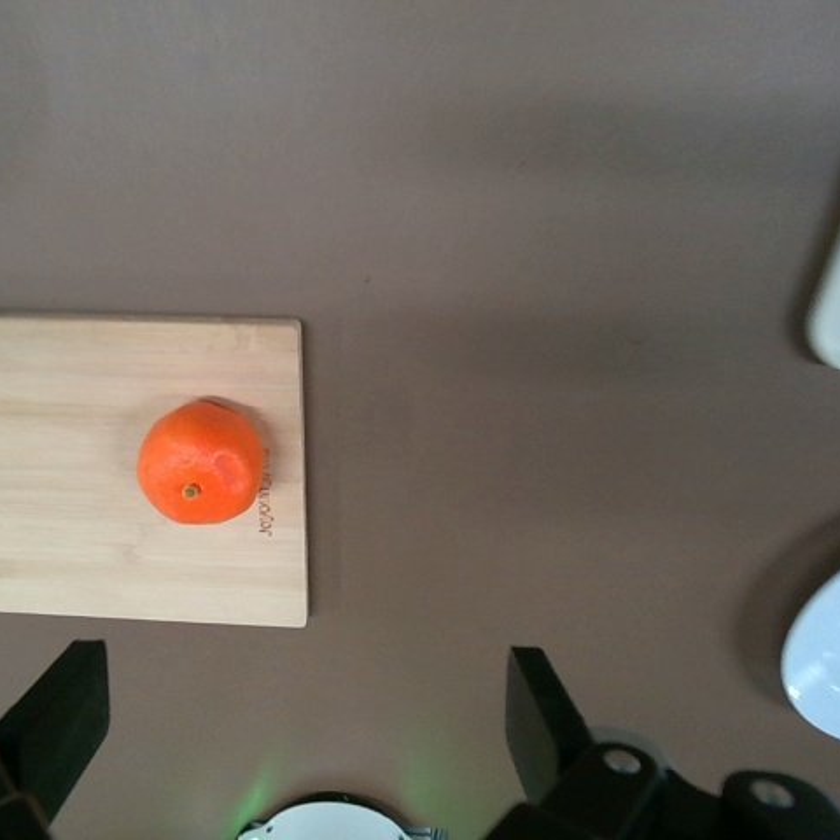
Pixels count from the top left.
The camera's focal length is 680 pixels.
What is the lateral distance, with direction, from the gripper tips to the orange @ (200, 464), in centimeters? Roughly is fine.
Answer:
8 centimeters left.
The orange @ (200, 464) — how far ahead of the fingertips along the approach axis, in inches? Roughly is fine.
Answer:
9 inches more.
